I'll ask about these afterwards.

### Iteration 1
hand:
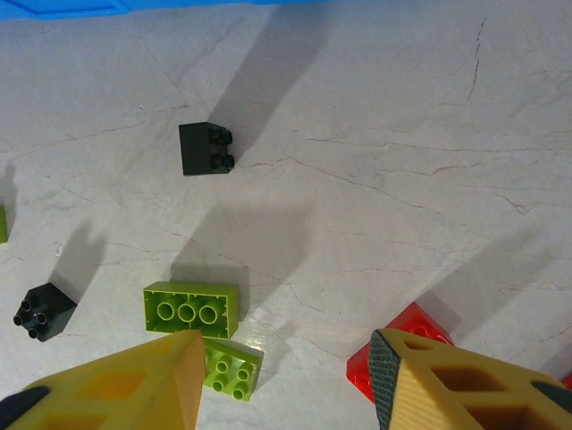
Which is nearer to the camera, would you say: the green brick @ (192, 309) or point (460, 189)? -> The closer one is point (460, 189).

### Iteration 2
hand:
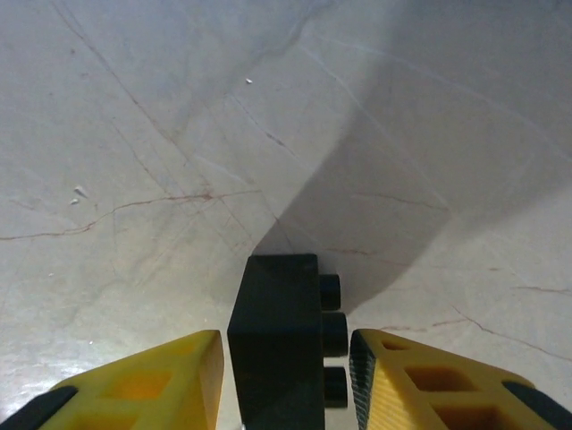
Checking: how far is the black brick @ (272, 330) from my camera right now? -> The camera is 0.07 metres from the black brick @ (272, 330).
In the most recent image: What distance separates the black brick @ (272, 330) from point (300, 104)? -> My estimate is 0.05 metres.
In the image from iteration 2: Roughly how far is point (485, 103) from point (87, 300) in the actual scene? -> About 0.12 metres.
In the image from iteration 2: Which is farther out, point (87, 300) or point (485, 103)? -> Point (87, 300) is more distant.
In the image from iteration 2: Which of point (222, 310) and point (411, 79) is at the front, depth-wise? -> Point (411, 79), it seems.
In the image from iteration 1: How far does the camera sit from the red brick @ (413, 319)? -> I'd estimate 0.21 metres.
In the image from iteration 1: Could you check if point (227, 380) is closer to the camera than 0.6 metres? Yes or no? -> yes
